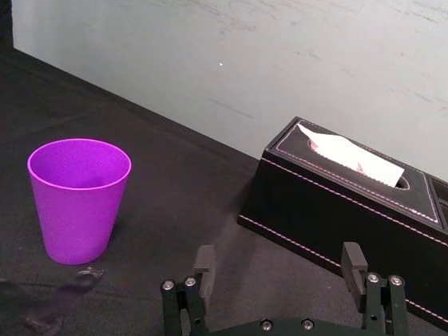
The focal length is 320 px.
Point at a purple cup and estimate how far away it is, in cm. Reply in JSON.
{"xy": [78, 175], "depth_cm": 25.1}
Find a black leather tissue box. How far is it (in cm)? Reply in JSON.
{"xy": [421, 229], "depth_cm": 27.1}
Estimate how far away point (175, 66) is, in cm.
75.9
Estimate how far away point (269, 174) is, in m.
0.303
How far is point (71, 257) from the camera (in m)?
0.232
